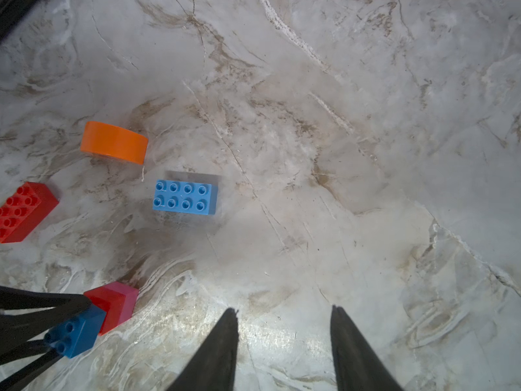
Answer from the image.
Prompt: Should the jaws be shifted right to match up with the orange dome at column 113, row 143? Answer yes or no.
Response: no

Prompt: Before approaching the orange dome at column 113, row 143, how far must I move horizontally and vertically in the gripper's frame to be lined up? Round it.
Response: Move 19 cm to the left and 3 cm up.

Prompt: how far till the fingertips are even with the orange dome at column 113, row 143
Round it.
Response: 17 cm in the pointing direction.

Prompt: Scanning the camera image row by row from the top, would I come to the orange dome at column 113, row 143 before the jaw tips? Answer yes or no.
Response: Yes.

